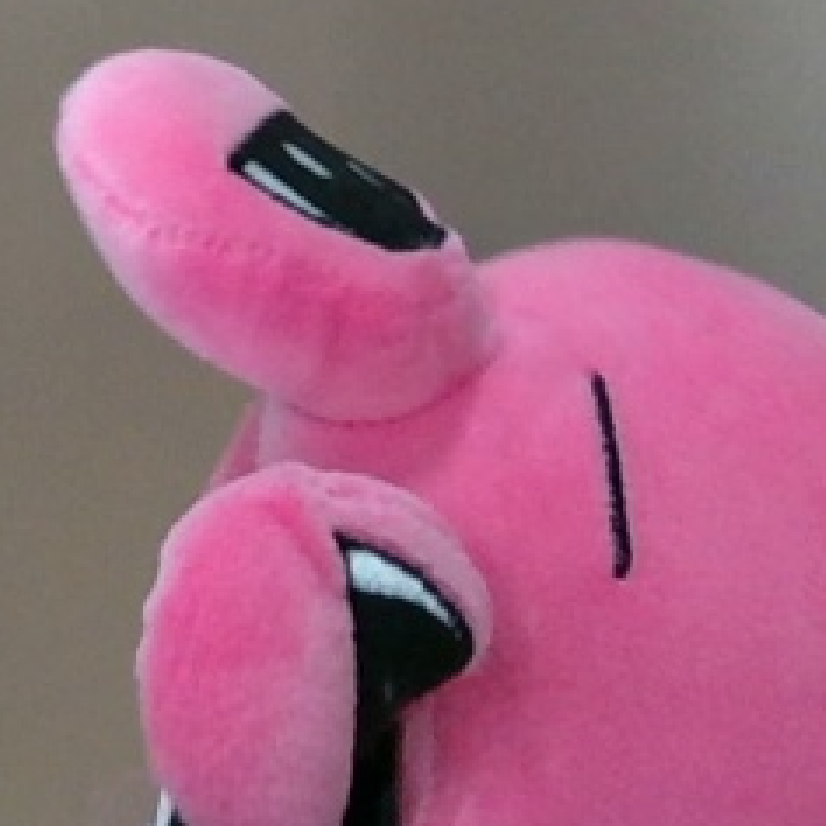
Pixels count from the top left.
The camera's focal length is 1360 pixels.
Query: Is the ear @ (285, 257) narrow enough to fit between gripper fingers that open to 5.4 cm?
Result: yes
Query: Direction check: does moving the ear to the pink toy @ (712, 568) mean going left or right in the image?
Result: right
Query: Tell me whether the pink toy needs to go down or up in the image to reach the ear.
Result: up
